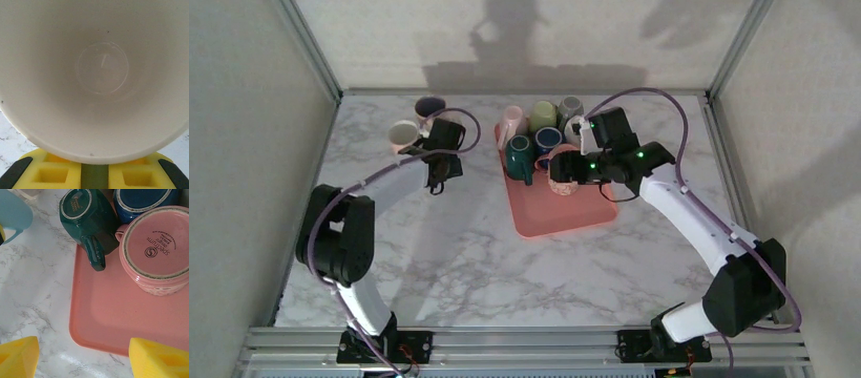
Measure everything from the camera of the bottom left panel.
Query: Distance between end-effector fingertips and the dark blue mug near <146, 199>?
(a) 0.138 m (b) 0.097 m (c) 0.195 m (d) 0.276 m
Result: (c)
